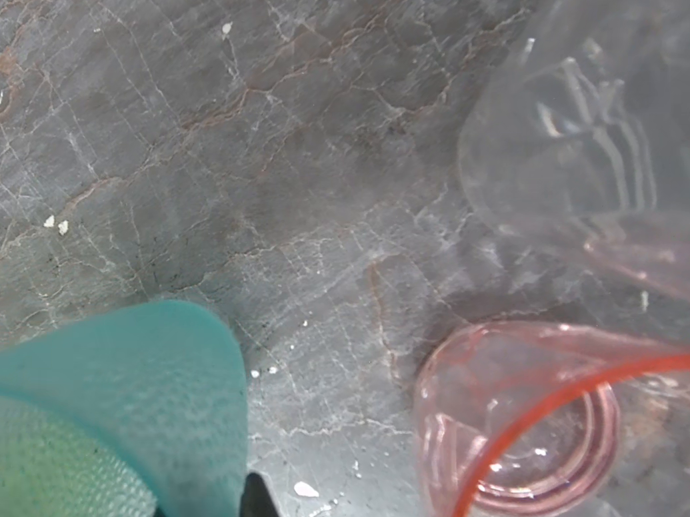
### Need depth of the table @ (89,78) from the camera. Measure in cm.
17.2 centimeters

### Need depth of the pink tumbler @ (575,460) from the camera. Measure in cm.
18.8 centimeters

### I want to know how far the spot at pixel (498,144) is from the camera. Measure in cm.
18.2 centimeters

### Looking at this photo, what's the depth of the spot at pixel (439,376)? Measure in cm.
17.5 centimeters

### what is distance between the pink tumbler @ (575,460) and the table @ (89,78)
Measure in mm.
233 millimeters

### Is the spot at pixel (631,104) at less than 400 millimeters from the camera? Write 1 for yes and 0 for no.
1

